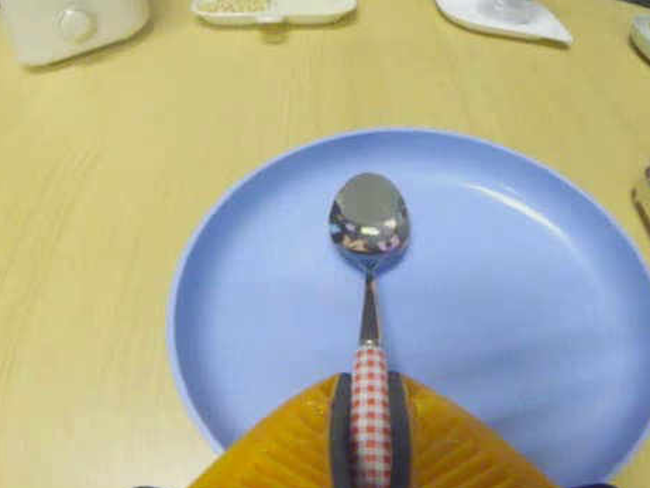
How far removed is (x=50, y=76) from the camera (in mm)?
315

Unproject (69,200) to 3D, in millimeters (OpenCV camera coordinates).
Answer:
(-145, -24, 233)

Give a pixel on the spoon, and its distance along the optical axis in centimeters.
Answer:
[370,265], 20.0 centimeters

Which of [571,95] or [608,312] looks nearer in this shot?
[608,312]

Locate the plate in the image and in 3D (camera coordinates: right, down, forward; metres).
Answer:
(509, 294), at (0.083, 0.028, 0.197)

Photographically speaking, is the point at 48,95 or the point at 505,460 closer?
the point at 505,460

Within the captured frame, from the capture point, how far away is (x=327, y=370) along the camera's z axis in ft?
0.574

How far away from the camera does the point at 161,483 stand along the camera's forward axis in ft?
0.482

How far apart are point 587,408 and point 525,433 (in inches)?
1.18

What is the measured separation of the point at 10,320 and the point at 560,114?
0.391 m

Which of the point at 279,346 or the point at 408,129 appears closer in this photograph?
the point at 279,346

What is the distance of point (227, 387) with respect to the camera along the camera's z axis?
0.541ft

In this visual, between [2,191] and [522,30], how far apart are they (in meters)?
0.489

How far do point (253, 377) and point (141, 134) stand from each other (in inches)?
7.50

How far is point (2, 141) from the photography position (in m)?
0.264

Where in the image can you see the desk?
[2,237]

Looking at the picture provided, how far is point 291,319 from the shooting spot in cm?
18.8

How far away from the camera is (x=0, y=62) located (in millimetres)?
335

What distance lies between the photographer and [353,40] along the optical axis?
0.362 metres

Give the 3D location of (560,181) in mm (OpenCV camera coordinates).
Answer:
(119, -35, 211)
